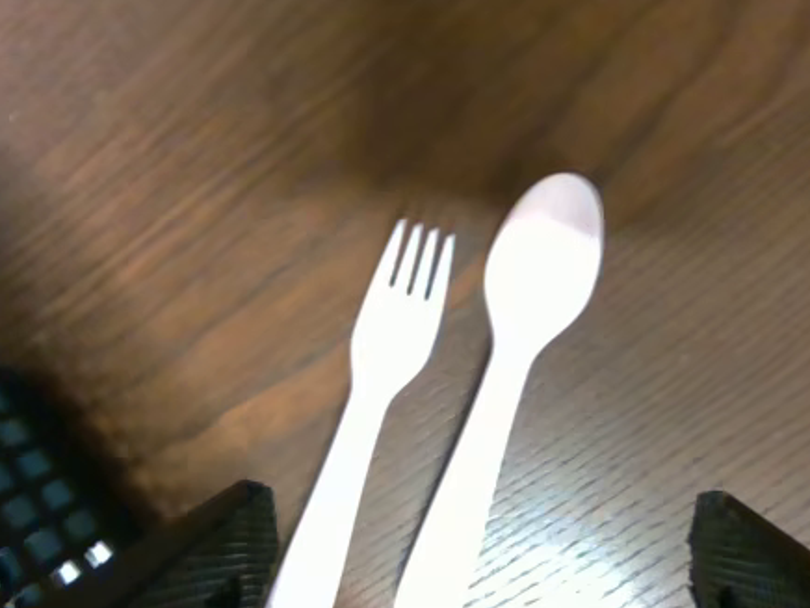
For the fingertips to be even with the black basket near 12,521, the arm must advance 5.6 centimeters.
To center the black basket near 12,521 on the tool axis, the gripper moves 13.2 centimeters left and 5.2 centimeters down.
